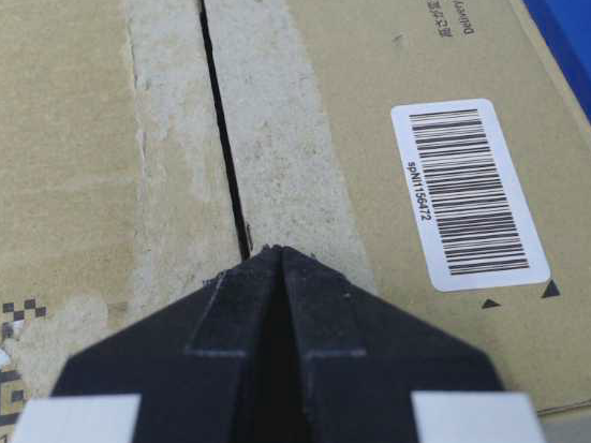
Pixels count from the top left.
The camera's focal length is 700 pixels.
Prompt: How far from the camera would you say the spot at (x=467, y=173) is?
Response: It's about 17.2 cm away.

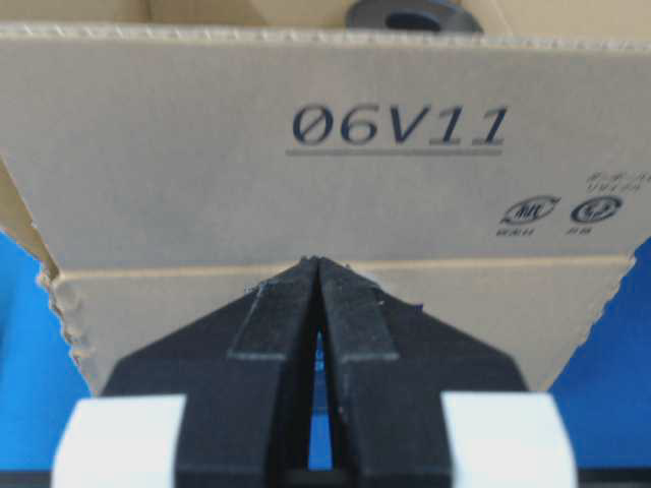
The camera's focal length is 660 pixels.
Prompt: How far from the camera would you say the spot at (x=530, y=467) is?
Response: It's about 7.9 cm away.

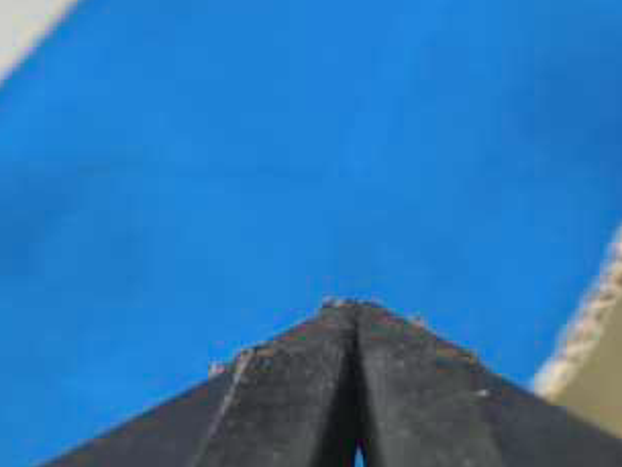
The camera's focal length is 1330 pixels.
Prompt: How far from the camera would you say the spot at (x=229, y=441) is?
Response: It's about 11.1 cm away.

